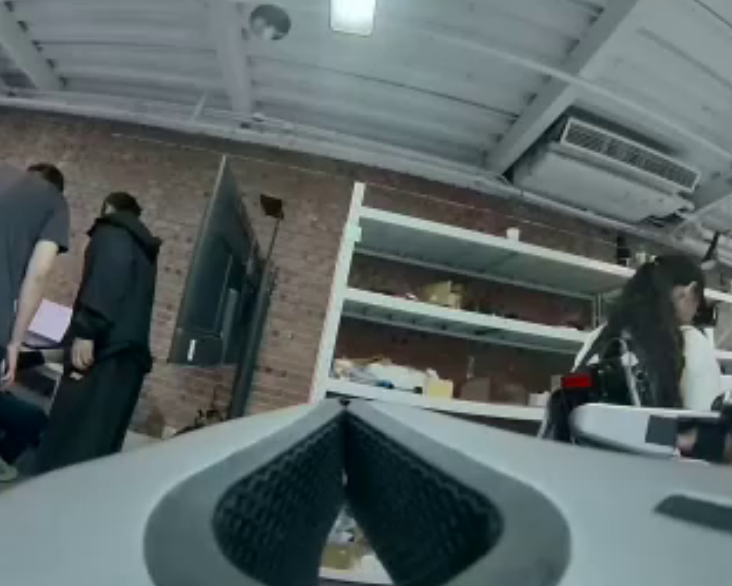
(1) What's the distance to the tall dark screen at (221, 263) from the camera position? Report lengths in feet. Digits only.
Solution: 3.9
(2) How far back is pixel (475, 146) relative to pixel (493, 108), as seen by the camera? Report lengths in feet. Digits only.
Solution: 1.4
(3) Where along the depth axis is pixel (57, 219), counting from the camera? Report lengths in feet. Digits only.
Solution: 3.2
